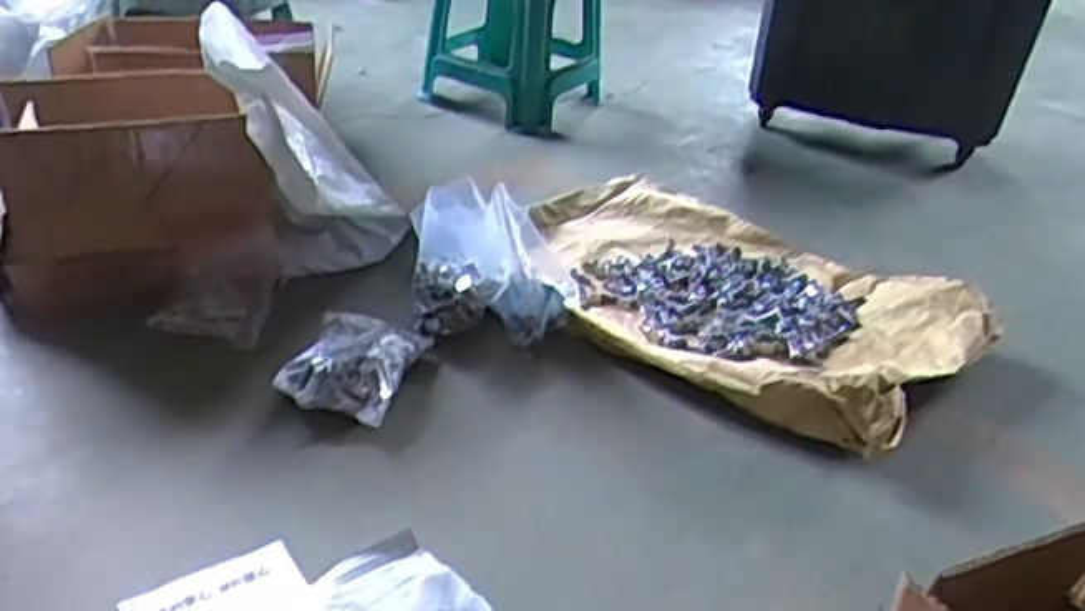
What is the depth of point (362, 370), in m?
1.183
